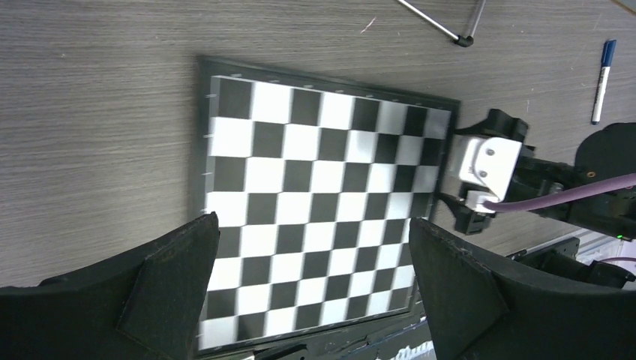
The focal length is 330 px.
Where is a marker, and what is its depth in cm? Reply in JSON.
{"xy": [610, 44], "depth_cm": 53.8}
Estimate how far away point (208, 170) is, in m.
0.308
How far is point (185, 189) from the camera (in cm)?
31.8
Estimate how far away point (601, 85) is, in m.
0.558
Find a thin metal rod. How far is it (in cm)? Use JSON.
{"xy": [422, 15], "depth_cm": 37.6}
